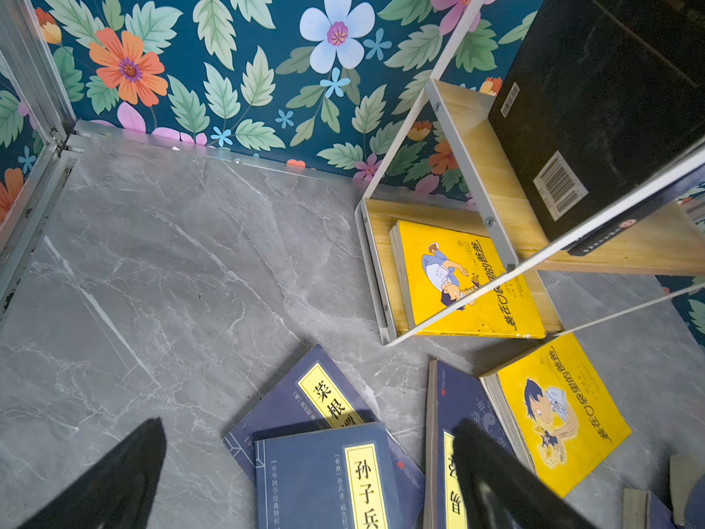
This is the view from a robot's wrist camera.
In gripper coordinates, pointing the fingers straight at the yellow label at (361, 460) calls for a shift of 5.1 centimetres right and 19.6 centimetres down.
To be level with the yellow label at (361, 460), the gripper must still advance 11.6 centimetres.
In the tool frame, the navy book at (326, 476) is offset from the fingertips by 1.7 centimetres right, 19.9 centimetres down and 10.3 centimetres forward.
